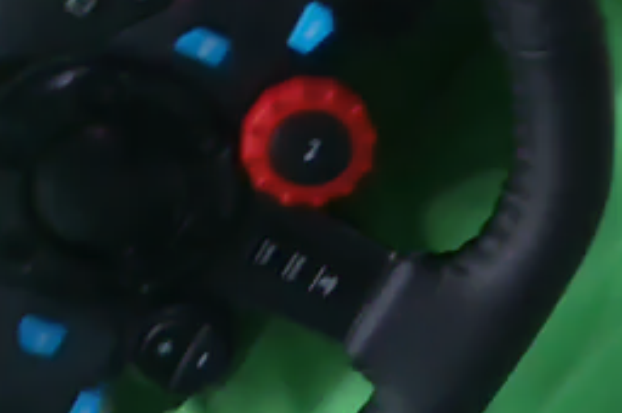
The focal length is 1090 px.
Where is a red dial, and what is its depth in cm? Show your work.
Position in the image: (309, 137)
Edges: (241, 143), (375, 143)
Size in pixels = 375 - 241 = 134 px
Real size ≈ 3.7 cm
Distance from the camera = focal length × real size / size in pixels = 1090 × 3.7 / 134 = 30.1 cm
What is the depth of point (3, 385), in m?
0.301
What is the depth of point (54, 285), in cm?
29.4
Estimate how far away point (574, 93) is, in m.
0.292
